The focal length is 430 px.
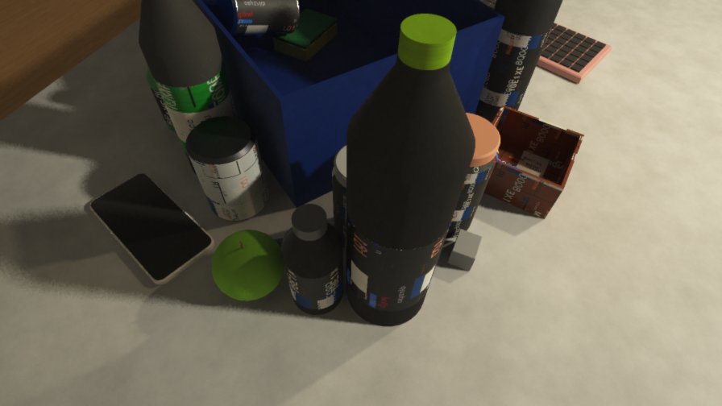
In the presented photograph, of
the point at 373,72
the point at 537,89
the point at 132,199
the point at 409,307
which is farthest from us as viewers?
the point at 537,89

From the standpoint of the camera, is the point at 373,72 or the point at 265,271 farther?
the point at 373,72

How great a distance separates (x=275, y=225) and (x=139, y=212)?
0.545ft

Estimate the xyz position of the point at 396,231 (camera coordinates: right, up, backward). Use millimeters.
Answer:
(26, -21, -307)

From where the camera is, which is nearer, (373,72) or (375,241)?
(375,241)

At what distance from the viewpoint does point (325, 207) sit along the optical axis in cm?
54.2

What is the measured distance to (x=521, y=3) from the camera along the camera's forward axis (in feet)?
1.633

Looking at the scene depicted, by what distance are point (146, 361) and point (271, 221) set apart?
19.9 centimetres

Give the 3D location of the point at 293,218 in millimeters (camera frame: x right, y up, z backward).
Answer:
(-57, -13, -360)

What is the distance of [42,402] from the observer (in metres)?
0.395

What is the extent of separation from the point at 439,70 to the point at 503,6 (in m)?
0.352

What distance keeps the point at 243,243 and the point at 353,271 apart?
0.117m

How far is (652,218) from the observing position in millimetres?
546

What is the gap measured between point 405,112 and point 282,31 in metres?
0.522

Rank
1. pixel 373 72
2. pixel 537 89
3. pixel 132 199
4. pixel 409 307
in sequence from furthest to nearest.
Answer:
pixel 537 89
pixel 132 199
pixel 373 72
pixel 409 307

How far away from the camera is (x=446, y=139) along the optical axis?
0.257 meters

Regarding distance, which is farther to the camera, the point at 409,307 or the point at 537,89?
the point at 537,89

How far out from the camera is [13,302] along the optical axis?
453 mm

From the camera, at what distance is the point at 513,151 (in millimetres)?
608

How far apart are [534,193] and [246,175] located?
0.343m

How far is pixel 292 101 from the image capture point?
1.363 ft

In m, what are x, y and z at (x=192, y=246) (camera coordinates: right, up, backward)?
(-0.195, -0.050, -0.492)

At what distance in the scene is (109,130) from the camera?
0.616m
